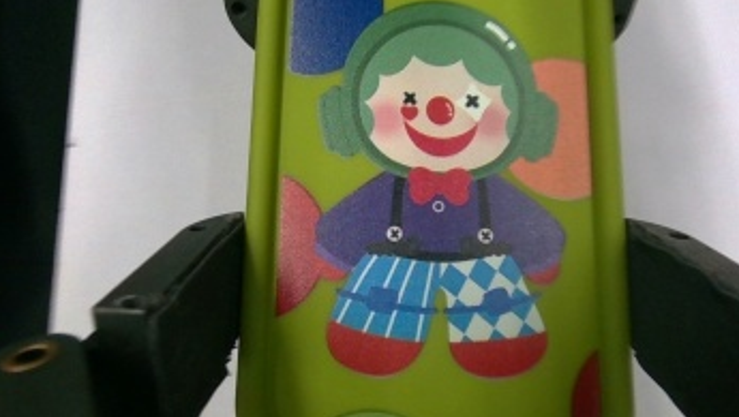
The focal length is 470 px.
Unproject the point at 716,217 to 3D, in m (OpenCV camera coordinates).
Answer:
(0.134, 0.003, 0.174)

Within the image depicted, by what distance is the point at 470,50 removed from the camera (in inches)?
3.38

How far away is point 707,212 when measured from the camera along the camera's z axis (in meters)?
0.17

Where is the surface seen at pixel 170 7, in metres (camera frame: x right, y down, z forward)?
(-0.080, -0.081, 0.188)

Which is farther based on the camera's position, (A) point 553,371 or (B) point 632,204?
(B) point 632,204

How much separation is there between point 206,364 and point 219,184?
0.11m

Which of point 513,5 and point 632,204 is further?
point 632,204

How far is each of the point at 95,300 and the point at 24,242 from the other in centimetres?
4.7

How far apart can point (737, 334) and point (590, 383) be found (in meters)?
0.03

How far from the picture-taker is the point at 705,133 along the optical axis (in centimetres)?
18.3

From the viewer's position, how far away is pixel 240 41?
18.5 centimetres

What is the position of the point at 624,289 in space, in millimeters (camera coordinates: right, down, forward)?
(45, 14, 80)

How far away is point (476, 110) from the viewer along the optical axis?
8.4 cm

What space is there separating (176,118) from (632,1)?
5.97 inches

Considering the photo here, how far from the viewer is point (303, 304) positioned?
8.1 centimetres

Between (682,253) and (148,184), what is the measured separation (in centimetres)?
16.2

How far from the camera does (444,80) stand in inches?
3.35

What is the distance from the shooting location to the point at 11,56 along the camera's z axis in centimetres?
19.1

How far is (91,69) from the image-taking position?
180mm

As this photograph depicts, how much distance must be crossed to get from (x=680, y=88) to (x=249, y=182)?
0.19 m

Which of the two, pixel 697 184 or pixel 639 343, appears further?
pixel 697 184
